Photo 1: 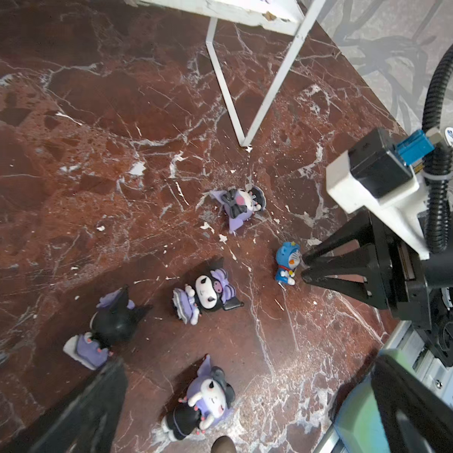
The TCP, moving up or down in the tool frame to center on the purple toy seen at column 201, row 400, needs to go 12 cm down.
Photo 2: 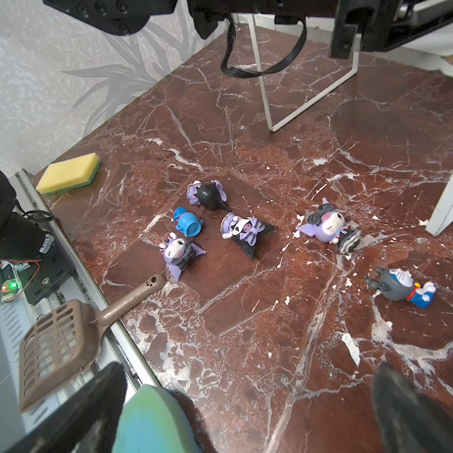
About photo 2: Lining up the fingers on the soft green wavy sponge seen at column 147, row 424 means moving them 8 cm to the left and 15 cm down.
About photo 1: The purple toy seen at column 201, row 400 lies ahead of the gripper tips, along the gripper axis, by 6 cm.
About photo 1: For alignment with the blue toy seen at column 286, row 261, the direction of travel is right.
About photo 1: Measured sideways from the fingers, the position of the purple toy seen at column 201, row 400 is 4 cm to the left.
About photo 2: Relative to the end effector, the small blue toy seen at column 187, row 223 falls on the left.
